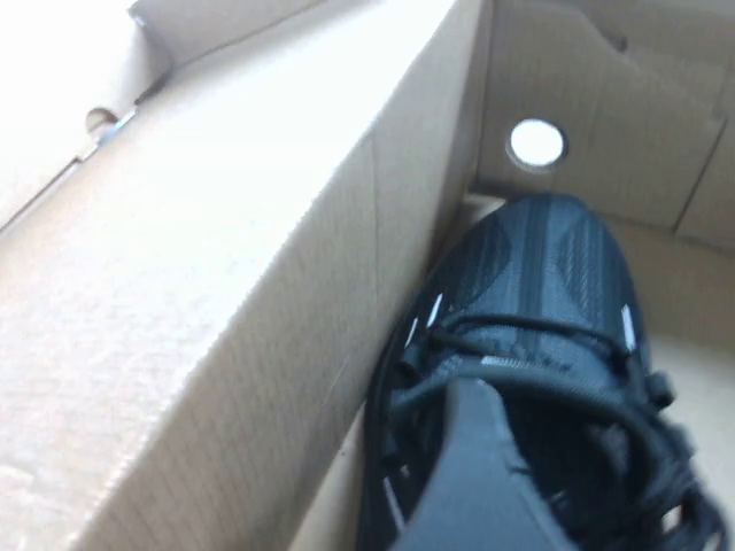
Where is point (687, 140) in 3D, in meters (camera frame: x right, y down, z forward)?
(0.141, -0.066, 0.307)

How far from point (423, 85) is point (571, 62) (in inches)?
3.70

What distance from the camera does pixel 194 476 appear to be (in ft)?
0.53

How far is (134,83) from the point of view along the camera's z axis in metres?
0.38

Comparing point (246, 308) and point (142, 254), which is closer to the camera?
point (246, 308)

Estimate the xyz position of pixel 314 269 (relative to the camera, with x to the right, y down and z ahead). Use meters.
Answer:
(-0.014, -0.006, 0.195)

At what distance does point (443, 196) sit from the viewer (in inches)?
12.69

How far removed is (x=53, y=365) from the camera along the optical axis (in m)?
0.17

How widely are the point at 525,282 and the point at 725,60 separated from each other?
12.9cm

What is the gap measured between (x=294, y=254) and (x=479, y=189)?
0.700 feet

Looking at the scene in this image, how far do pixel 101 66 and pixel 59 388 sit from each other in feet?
0.83

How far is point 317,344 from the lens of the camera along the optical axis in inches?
8.46

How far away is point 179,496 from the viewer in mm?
158

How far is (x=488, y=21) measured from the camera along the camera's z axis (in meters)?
0.30

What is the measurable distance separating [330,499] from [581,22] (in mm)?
216

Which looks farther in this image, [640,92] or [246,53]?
[246,53]

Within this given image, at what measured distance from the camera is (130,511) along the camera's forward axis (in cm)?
14.1

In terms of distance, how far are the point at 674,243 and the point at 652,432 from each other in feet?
0.63

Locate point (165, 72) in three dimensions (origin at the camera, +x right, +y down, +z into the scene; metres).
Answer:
(-0.113, -0.125, 0.401)

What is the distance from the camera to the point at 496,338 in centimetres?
21.7

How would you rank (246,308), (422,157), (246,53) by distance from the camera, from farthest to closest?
1. (246,53)
2. (422,157)
3. (246,308)

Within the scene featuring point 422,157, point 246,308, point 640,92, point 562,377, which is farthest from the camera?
point 640,92
